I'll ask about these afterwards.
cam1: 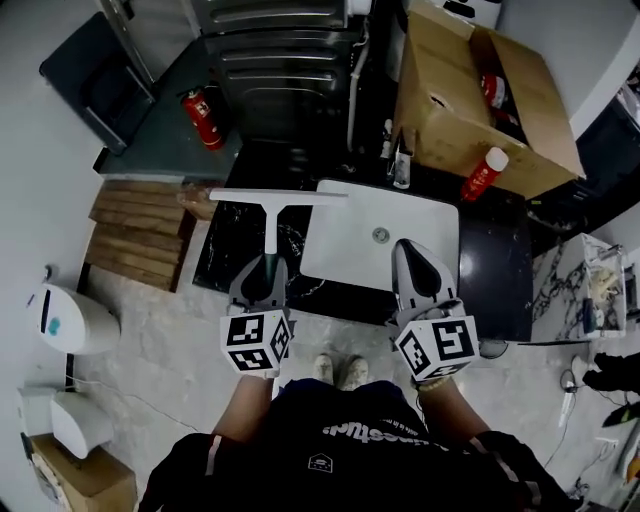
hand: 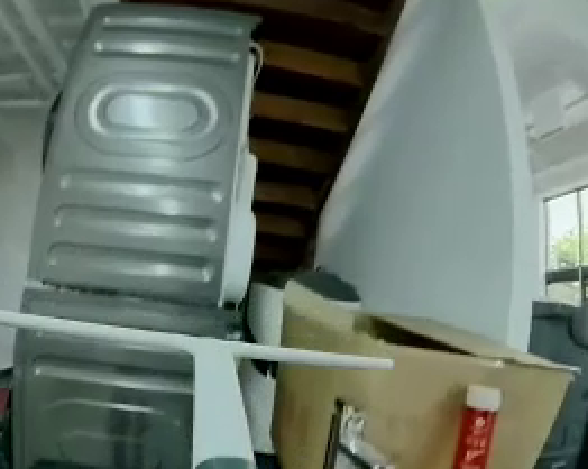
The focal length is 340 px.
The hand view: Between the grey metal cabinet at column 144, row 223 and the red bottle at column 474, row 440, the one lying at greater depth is the grey metal cabinet.
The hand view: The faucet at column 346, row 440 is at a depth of 45 centimeters.
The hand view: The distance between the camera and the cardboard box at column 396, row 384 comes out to 54 centimeters.
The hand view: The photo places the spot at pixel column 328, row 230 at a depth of 253 centimeters.
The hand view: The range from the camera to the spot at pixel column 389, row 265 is 163 centimeters.
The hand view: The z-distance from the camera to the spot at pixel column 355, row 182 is 222 centimeters.
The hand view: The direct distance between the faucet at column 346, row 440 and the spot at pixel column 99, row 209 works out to 70 centimeters.
